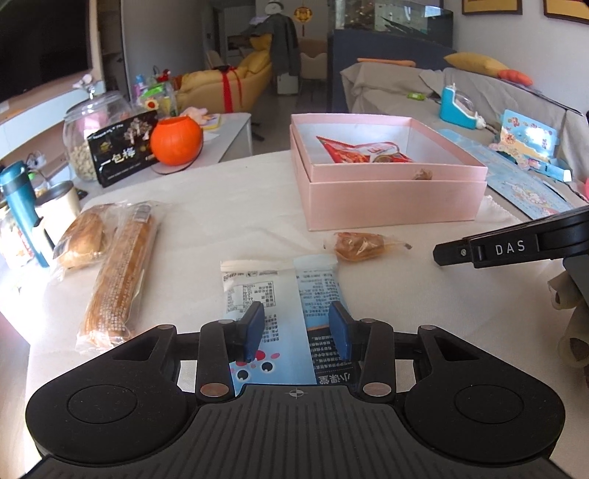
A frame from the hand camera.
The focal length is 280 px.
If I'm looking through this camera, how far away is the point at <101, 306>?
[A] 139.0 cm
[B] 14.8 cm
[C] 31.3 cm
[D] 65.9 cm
B

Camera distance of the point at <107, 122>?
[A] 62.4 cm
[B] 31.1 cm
A

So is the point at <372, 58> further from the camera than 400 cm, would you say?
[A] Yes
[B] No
B

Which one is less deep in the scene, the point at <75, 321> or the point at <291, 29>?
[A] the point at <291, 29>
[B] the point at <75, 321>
B

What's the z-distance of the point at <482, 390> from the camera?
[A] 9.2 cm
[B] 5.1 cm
B

